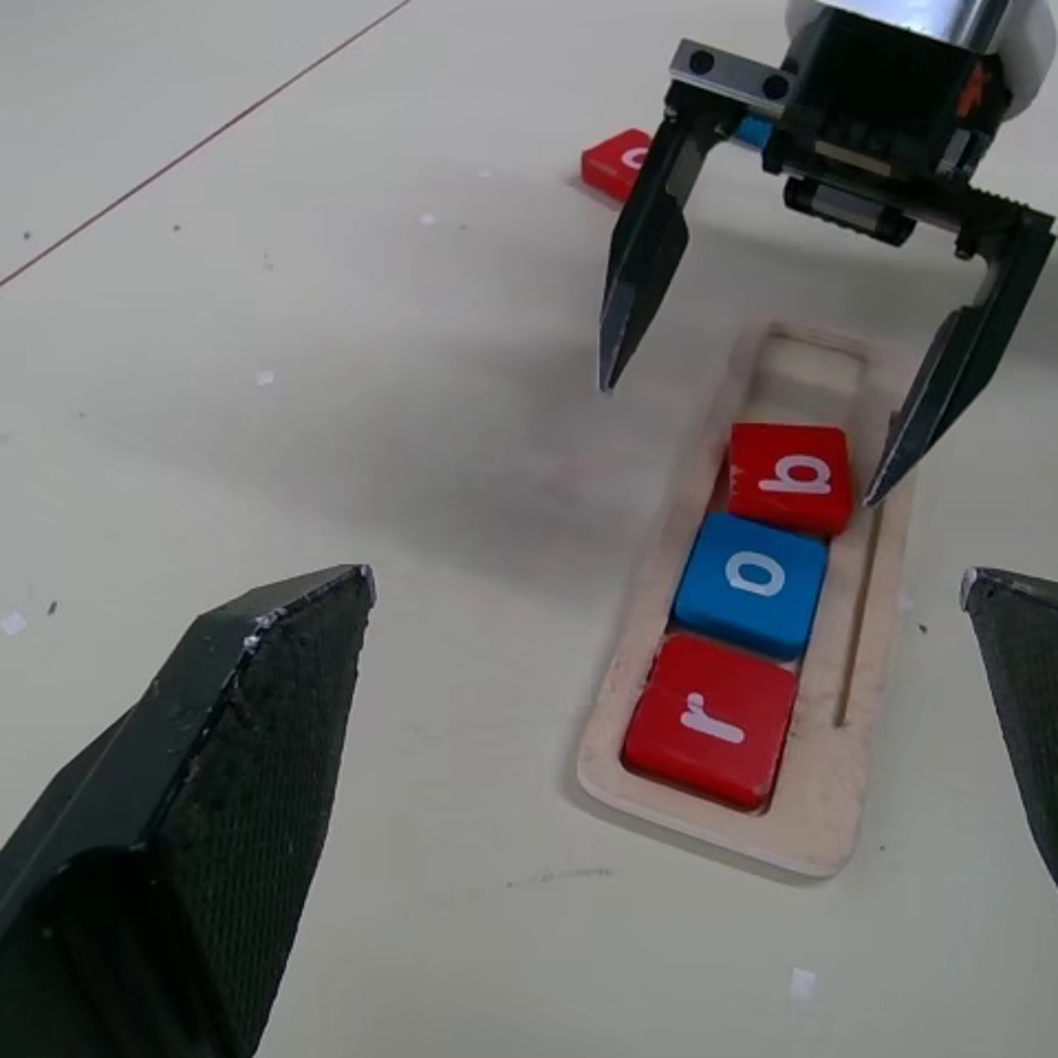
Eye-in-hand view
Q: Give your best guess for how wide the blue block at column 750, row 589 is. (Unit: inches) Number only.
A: 1.2
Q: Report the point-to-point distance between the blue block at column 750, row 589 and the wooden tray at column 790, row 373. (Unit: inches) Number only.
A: 3.2
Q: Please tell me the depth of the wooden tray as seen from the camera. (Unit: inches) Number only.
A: 9.6
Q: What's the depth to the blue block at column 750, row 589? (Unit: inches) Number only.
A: 7.6
